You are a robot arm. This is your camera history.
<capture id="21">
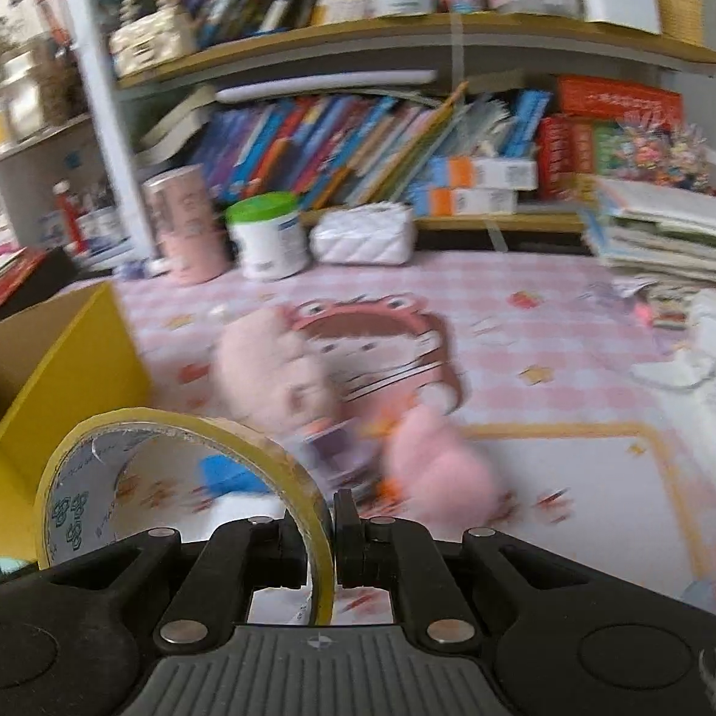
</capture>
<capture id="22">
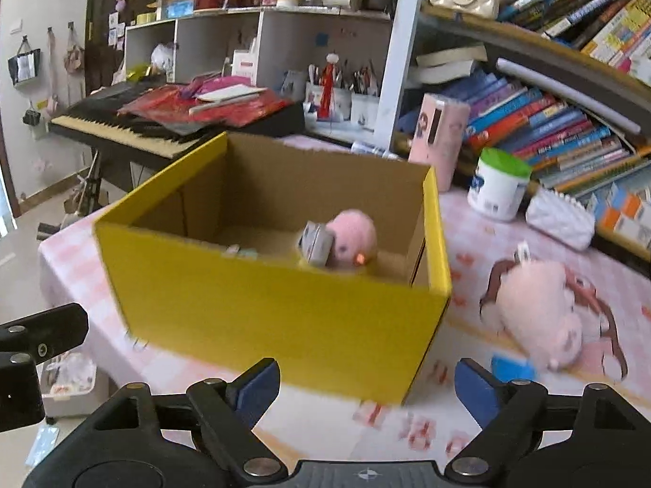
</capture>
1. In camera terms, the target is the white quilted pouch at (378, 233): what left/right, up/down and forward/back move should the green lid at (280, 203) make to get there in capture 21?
0.124 m right; 0.044 m down; 0.008 m back.
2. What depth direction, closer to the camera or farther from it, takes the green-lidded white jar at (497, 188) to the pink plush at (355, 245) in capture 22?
Closer.
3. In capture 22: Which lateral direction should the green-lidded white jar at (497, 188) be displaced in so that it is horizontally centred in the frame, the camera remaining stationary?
Left.
